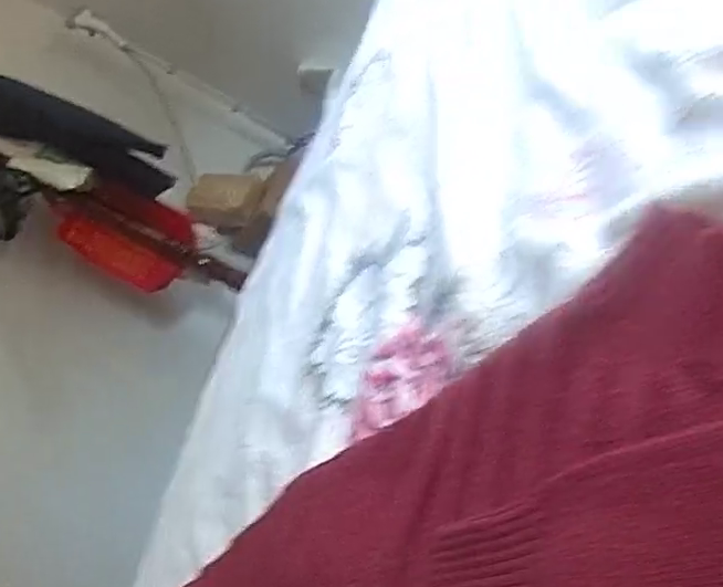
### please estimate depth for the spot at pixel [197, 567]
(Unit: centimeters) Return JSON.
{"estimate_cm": 57}

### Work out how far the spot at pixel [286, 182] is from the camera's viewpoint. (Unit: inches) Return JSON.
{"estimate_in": 98}

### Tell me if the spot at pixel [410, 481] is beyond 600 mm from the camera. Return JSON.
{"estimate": false}

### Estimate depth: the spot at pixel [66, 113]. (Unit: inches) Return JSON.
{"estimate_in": 73}

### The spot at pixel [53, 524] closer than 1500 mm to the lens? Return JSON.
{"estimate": false}

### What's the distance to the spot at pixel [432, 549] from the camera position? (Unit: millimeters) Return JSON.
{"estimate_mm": 279}

